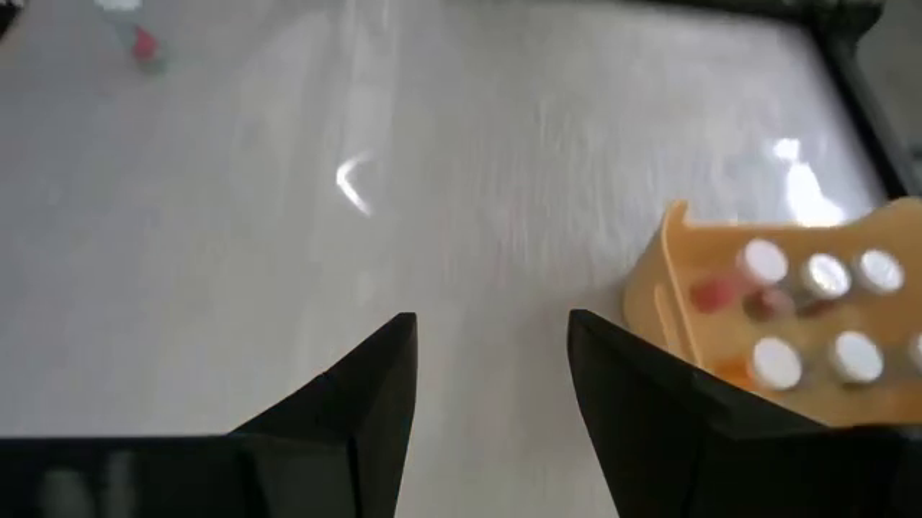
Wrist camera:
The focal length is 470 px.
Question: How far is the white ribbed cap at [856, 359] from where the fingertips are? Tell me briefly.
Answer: 0.244m in a straight line.

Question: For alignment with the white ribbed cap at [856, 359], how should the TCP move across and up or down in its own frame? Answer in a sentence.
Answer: The gripper should go 0.200m to the right and 0.080m down.

